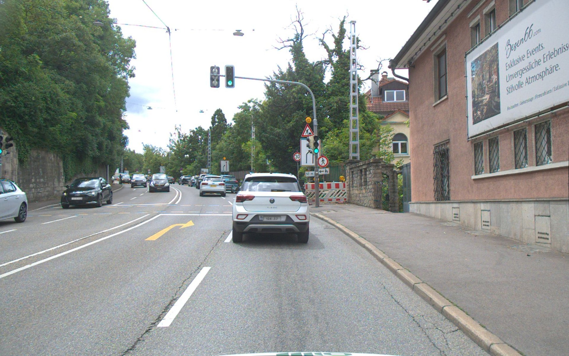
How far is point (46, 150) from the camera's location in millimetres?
28553

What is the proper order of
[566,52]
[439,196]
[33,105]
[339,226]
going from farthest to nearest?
[33,105]
[439,196]
[339,226]
[566,52]

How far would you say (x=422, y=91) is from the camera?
16800mm

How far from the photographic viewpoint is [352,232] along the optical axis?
1280cm

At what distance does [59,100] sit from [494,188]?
941 inches

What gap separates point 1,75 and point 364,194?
18.8m

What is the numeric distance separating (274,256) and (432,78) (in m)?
9.11

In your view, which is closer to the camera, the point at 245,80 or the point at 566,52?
the point at 566,52

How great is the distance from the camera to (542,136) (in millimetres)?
9388

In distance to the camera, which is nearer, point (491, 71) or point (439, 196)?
point (491, 71)

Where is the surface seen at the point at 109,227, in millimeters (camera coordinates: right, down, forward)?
(-5560, 1541, 14796)

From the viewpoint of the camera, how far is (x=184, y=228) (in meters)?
14.2

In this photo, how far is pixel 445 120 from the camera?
1456 cm

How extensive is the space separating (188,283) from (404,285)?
3196mm

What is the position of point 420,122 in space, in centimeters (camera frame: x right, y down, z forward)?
(469, -179, 1715)

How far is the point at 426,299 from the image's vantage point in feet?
20.2

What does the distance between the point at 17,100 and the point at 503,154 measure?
22.6 meters

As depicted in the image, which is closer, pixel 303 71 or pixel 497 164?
pixel 497 164

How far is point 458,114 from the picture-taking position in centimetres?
1357

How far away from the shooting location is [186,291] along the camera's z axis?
21.6ft

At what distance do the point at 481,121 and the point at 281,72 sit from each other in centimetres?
2664

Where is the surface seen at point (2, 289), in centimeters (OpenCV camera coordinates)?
(-400, 151, 667)

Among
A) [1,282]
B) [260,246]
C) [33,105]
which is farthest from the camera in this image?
[33,105]
